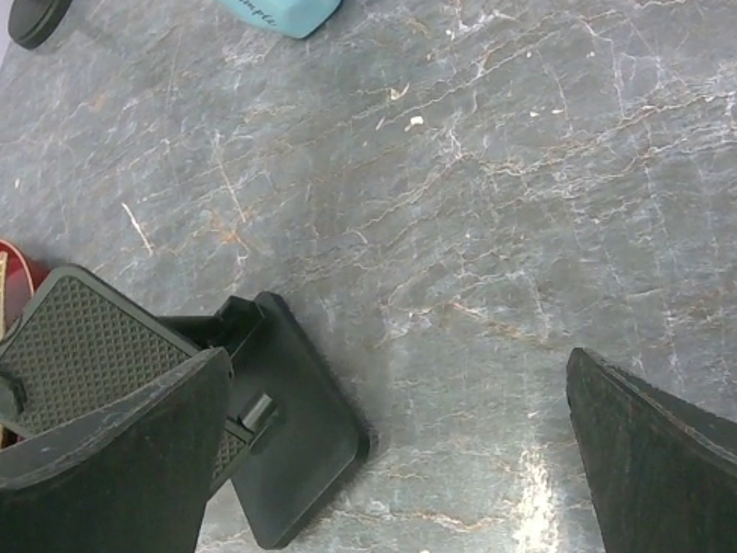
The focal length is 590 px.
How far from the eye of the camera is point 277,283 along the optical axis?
326mm

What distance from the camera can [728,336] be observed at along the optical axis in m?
0.189

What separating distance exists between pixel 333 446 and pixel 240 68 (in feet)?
0.899

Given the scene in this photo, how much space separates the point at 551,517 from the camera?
0.676 ft

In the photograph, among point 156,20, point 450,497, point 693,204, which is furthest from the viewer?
point 156,20

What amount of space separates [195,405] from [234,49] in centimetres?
35.6

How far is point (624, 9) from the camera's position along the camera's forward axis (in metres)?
0.248

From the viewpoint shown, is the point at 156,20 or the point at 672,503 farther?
the point at 156,20

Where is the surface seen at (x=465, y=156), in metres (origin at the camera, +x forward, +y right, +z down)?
(0.276, 0.046, -0.056)

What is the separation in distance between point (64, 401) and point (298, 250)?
5.49 inches

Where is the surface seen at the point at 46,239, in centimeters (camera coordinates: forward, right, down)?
(50.8, -26.8, -3.1)

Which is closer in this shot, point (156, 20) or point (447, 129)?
point (447, 129)

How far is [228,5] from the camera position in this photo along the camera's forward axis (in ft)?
1.136

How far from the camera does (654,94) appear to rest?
229mm

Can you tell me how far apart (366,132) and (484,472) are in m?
0.186

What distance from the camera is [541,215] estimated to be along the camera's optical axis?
0.244 metres

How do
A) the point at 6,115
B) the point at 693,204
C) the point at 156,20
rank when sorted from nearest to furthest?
the point at 693,204 < the point at 156,20 < the point at 6,115

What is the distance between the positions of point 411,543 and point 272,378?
103 millimetres

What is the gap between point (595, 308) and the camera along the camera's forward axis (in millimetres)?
218

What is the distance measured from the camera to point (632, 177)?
225mm

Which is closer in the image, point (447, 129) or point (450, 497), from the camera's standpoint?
point (450, 497)

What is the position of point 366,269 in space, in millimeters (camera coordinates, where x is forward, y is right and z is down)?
(291, -1, -3)

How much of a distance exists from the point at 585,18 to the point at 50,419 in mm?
275
